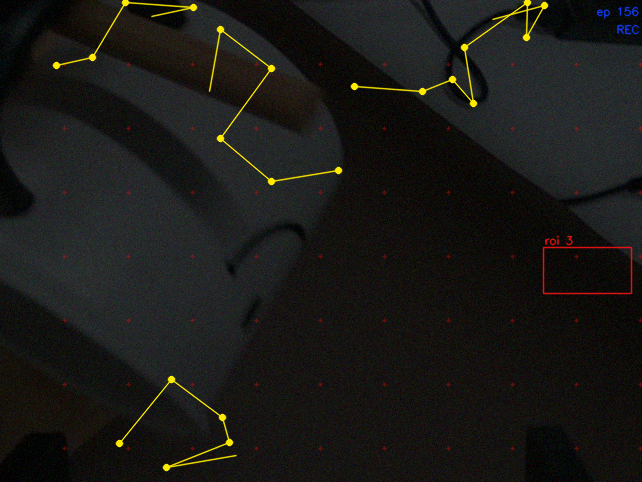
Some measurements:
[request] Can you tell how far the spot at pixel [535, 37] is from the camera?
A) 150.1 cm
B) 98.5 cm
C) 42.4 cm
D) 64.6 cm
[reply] D
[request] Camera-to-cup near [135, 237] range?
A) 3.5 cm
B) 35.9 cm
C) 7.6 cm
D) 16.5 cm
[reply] D
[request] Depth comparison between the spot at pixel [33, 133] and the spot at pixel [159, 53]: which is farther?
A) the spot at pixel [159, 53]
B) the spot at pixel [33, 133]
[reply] B
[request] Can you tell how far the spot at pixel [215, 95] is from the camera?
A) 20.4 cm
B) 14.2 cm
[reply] B
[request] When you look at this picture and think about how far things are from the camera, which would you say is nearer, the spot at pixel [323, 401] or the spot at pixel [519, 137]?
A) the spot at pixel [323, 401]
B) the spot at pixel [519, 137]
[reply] A
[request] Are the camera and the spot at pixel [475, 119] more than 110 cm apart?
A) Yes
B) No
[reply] B
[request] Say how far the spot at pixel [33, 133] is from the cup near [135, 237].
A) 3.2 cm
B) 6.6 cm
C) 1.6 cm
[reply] A
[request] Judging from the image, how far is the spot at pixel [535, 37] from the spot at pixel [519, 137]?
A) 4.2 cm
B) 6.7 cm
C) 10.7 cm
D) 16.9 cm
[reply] C
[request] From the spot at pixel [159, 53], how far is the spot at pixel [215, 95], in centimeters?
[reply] 1.4 cm.
